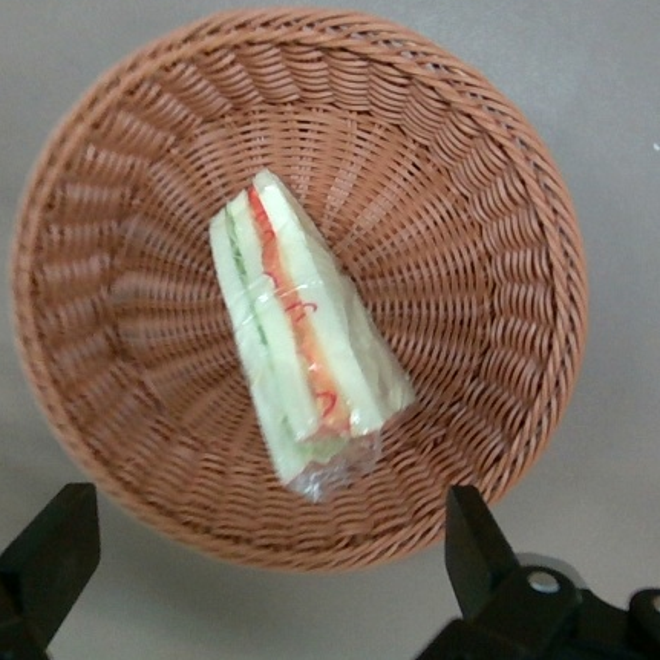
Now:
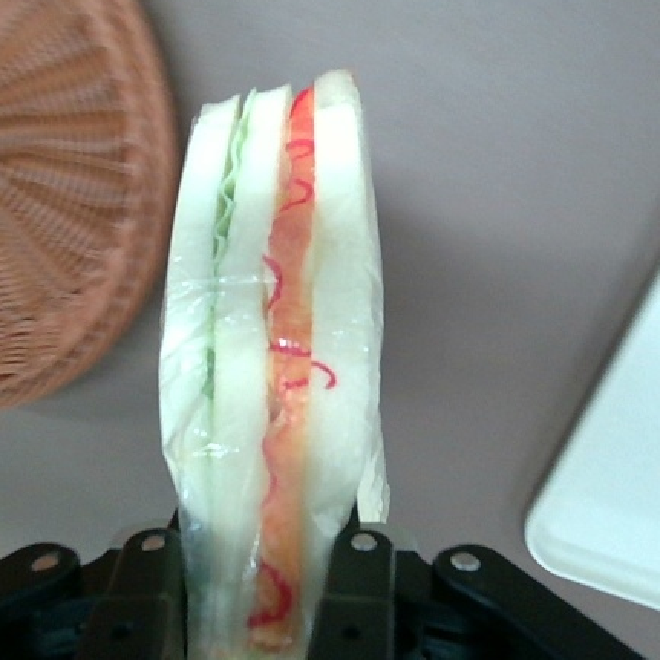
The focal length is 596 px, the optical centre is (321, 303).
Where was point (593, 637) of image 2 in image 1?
on the gripper
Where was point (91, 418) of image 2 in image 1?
hidden
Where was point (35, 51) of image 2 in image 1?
[410, 226]
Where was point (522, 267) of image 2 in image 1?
out of view
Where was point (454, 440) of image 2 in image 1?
out of view
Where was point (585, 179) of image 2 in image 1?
out of view
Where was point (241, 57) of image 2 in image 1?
[601, 233]
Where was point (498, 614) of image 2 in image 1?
on the gripper
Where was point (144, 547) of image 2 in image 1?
on the gripper
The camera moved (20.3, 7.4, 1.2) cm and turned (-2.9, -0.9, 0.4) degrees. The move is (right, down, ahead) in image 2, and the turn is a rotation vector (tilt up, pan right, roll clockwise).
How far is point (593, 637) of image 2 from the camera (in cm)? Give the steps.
Match in image 1: it moves with the camera, so can't triangulate
Depth by eye ~ 8.9 cm
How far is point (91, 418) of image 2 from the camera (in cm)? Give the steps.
Match in image 1: hidden, so can't triangulate
Depth by eye ~ 38.8 cm
